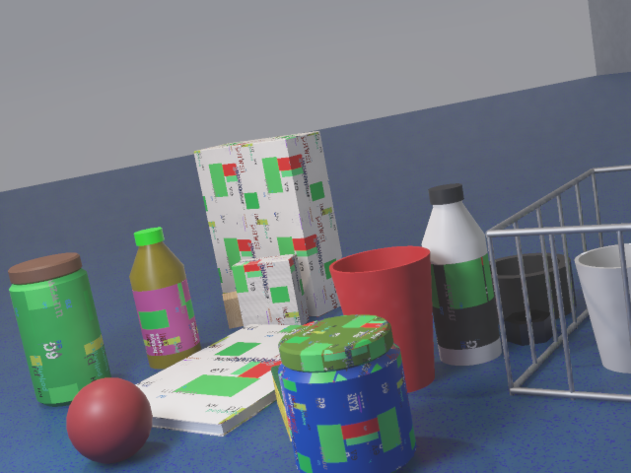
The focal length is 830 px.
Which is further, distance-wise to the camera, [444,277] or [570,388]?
[444,277]

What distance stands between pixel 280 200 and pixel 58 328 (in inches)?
11.60

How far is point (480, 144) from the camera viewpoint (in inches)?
102.36

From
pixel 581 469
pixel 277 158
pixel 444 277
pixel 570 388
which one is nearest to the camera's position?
pixel 581 469

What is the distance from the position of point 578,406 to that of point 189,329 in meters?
0.431

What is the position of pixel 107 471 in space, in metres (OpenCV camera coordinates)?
(-0.162, 0.183, 0.647)

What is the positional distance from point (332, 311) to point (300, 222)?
11.7 centimetres

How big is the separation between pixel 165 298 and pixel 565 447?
0.461 meters

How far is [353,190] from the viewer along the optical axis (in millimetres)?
2050

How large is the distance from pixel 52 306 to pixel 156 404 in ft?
0.485

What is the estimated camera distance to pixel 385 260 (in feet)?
2.442

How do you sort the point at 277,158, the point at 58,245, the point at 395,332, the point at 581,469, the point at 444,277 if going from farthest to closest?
the point at 58,245 → the point at 277,158 → the point at 444,277 → the point at 395,332 → the point at 581,469

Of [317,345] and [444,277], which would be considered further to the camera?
[444,277]

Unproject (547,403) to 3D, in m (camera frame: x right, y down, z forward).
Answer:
(0.175, 0.126, 0.624)

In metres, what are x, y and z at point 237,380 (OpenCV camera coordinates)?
(-0.073, 0.134, 0.771)

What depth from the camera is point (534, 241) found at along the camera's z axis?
1.154 m

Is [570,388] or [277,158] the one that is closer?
[570,388]

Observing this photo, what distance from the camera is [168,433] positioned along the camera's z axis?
703 millimetres

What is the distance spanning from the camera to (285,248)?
0.981 metres

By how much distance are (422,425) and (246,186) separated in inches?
17.84

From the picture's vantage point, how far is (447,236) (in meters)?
0.716

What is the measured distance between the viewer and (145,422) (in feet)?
2.130

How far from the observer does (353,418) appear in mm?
535
